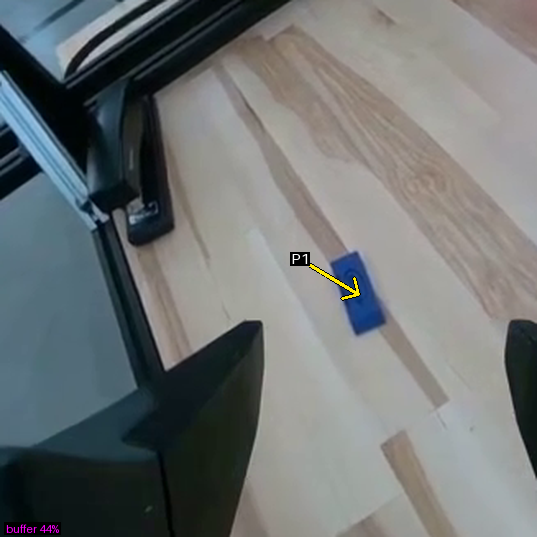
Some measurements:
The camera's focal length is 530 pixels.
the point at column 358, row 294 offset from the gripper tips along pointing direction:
19.2 cm
